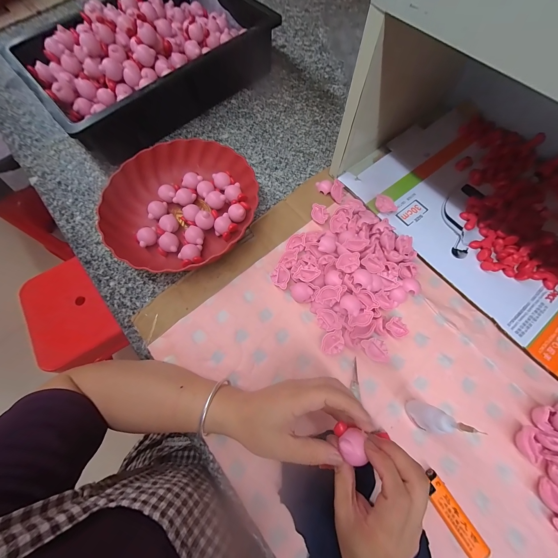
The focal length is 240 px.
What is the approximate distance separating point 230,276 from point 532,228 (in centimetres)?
46.9

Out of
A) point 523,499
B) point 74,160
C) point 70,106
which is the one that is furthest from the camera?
point 74,160

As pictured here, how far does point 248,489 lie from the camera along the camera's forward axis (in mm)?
278

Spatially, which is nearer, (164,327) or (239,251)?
(164,327)

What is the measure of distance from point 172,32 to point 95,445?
2.219 ft

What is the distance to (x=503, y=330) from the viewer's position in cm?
32.2

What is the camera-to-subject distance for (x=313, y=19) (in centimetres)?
59.6

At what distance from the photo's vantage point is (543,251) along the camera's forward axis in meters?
0.342

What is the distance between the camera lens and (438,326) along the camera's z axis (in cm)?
33.4

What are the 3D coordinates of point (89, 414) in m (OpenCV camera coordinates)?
(-0.188, 0.135, 0.237)

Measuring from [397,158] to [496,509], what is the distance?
0.491m

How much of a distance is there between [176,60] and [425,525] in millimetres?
775

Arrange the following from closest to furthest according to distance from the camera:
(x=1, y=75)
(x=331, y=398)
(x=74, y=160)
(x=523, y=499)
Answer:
(x=331, y=398), (x=523, y=499), (x=74, y=160), (x=1, y=75)

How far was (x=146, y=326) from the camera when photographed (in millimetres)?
345

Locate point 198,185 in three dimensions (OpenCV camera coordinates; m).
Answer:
(-0.136, -0.158, 0.401)

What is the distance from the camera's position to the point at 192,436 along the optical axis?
30.1 centimetres

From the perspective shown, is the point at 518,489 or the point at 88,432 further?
the point at 518,489

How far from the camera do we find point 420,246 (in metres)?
0.361

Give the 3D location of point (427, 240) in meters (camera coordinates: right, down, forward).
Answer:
(0.228, -0.058, 0.366)

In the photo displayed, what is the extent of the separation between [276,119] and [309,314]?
15.89 inches

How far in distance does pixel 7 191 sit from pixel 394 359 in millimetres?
1135

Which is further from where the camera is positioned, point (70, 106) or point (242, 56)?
point (242, 56)

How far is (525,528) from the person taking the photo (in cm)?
26.0
